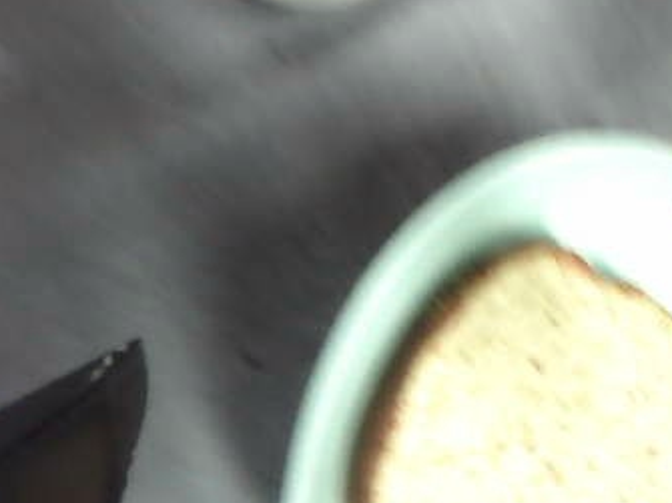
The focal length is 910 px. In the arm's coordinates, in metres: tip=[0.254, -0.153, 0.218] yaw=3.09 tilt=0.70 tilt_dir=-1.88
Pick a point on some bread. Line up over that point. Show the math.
Bread: at (574, 497)
Going straight down, the gripper lands at: (363, 422)
Error right in the picture ≈ 0.058 m
Error up in the picture ≈ -0.020 m
Picture right, in the arm's axes = (cos(yaw), sin(yaw)) = (cos(3.09), sin(3.09)) = (-0.999, 0.052)
Picture up, in the arm's axes = (-sin(yaw), cos(yaw)) = (-0.052, -0.999)
Move = error right * picture right + error up * picture up = 0.058 * (-0.999, 0.052) + (-0.020) * (-0.052, -0.999) = (-0.057, 0.023) m
New position = tip + move = (0.254, -0.153) + (-0.057, 0.023) = (0.197, -0.130) m
Distance to move = sqrt((-0.057)^2 + 0.023^2) = 0.061 m
Lined up to begin with (within 0.02 m)? 0.061 >= 0.02, so no
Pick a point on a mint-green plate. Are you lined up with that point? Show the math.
Mint-green plate: at (606, 193)
Going straight down, the gripper lands at: (363, 422)
Error right in the picture ≈ 0.072 m
Error up in the picture ≈ 0.068 m
Picture right, in the arm's axes = (cos(yaw), sin(yaw)) = (cos(3.09), sin(3.09)) = (-0.999, 0.052)
Picture up, in the arm's axes = (-sin(yaw), cos(yaw)) = (-0.052, -0.999)
Move = error right * picture right + error up * picture up = 0.072 * (-0.999, 0.052) + 0.068 * (-0.052, -0.999) = (-0.075, -0.064) m
New position = tip + move = (0.254, -0.153) + (-0.075, -0.064) = (0.179, -0.217) m
Distance to move = sqrt((-0.075)^2 + (-0.064)^2) = 0.099 m
Lined up (within 0.02 m)? 0.099 >= 0.02, so no
